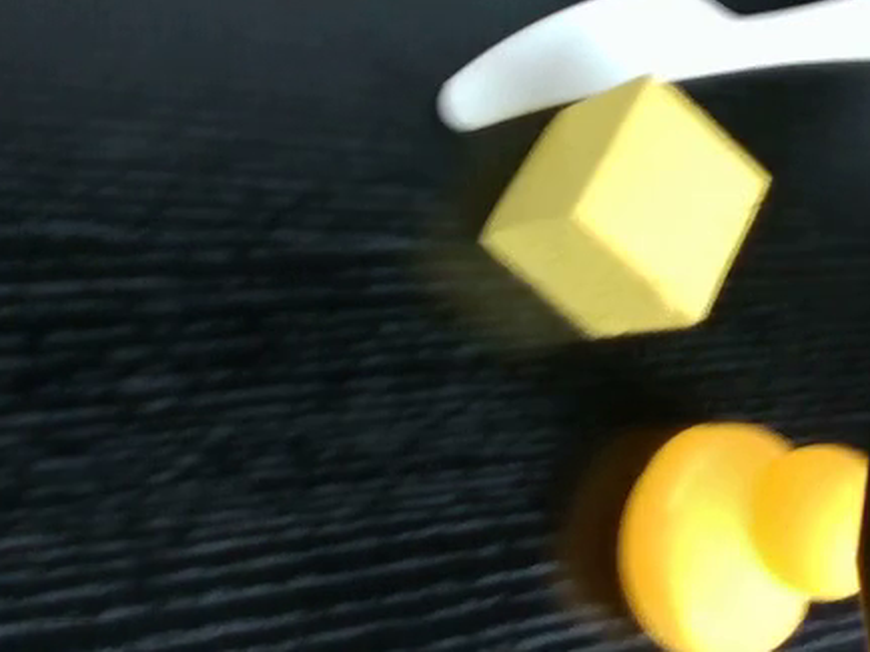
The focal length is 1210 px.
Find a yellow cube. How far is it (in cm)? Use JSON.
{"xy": [626, 211], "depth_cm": 22.3}
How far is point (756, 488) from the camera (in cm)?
24.2
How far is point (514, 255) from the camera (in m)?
0.246
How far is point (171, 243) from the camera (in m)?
0.220
